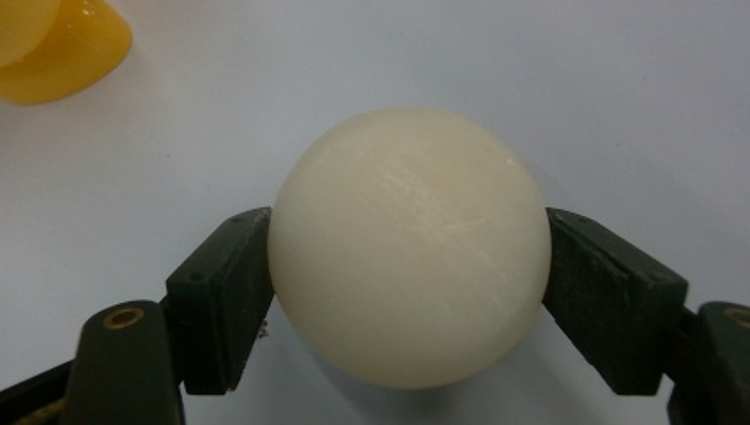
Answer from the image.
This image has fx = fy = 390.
Before I do anything, I need to know how wide the cream ball is. Measure in centimetres. Digits only.
5.9
distance camera the cream ball
Measure in centimetres. Digits only.
7.5
